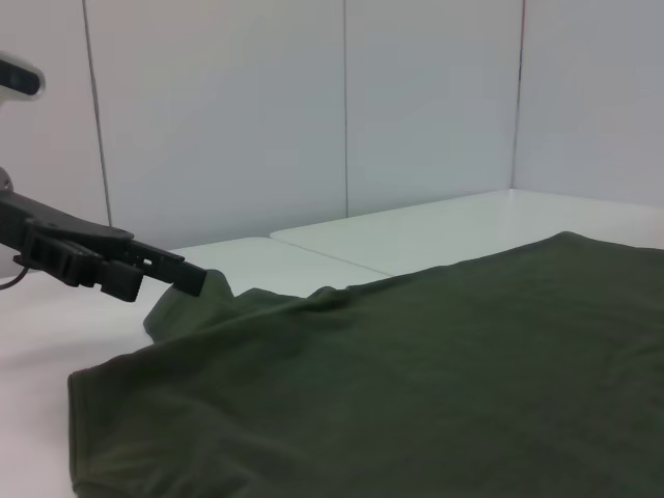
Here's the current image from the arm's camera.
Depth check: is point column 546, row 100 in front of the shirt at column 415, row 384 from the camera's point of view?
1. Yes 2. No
2

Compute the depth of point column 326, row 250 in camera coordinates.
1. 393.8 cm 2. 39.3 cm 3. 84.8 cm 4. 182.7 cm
3

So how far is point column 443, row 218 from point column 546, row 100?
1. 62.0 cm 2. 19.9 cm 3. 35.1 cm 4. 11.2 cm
3

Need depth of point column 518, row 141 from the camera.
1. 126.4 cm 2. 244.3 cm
1

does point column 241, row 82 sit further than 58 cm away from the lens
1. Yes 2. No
1

